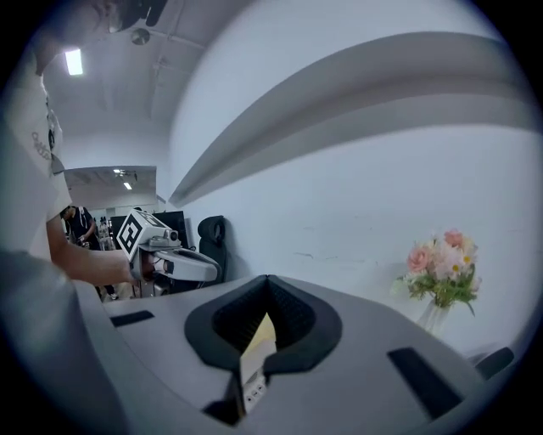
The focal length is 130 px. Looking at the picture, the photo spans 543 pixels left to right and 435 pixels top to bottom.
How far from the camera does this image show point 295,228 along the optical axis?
18.45 inches

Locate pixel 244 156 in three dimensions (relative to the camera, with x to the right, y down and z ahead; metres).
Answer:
(-0.138, -0.303, 0.627)

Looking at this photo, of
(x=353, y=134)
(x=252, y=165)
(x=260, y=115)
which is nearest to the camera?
(x=353, y=134)

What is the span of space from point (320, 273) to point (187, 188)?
160.5 cm

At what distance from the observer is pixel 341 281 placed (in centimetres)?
36.3

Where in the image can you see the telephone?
[252,384]

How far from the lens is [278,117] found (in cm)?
40.5

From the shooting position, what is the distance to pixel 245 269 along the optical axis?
0.725m

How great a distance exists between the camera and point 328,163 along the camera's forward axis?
0.360 meters

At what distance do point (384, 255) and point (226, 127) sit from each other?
26.46 inches

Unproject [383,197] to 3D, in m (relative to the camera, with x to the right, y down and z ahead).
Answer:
(0.293, -0.046, 0.273)

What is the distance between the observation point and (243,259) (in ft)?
2.393

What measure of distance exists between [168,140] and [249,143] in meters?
2.949

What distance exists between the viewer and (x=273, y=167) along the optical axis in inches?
19.99

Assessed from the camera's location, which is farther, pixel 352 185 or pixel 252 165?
pixel 252 165

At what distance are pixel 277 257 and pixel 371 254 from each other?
364mm

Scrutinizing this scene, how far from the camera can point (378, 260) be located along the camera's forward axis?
0.287m

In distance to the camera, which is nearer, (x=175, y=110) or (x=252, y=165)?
(x=252, y=165)
